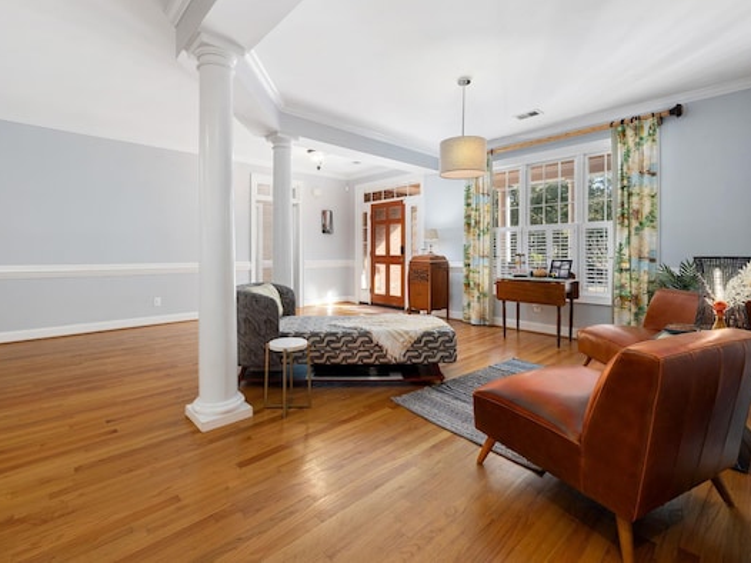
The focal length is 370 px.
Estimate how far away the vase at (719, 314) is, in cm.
201.6
